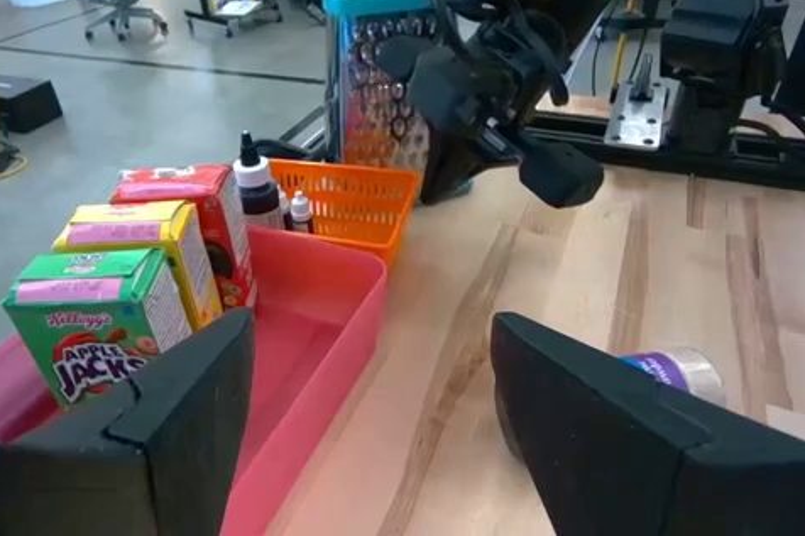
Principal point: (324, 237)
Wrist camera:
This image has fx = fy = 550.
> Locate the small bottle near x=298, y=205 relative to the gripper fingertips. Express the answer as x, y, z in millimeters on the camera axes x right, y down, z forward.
[-32, -46, 363]
